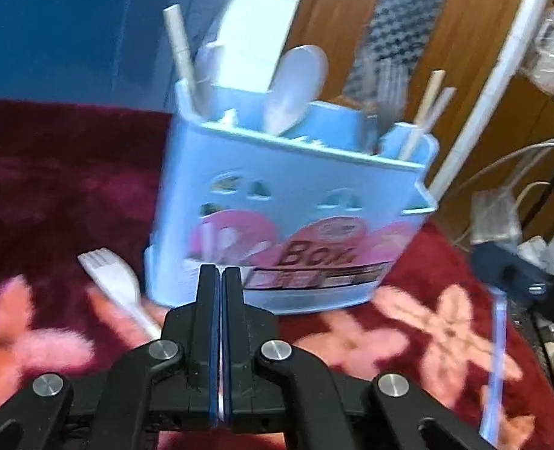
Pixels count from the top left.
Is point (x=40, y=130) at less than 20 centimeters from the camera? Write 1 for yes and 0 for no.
0
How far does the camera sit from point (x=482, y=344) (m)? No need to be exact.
Point (x=482, y=344) sits about 0.31 meters away.
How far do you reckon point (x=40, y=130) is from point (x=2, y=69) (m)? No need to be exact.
Around 0.30 meters.
